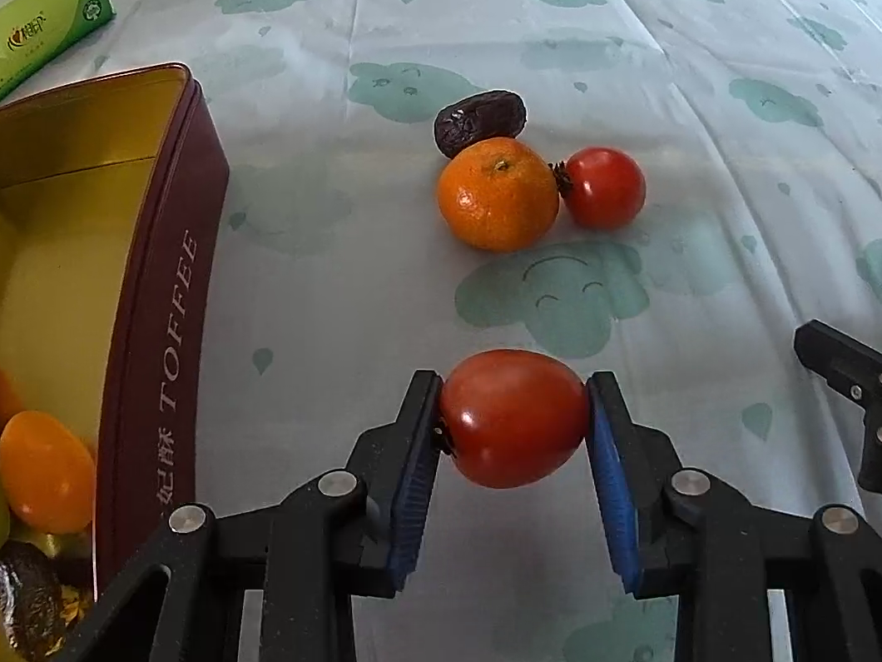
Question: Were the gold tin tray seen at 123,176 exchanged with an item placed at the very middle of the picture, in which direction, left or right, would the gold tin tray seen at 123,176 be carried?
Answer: right

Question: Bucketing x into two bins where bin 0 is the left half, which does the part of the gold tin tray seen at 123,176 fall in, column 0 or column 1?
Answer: column 0

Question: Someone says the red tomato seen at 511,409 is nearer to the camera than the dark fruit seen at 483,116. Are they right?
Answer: yes

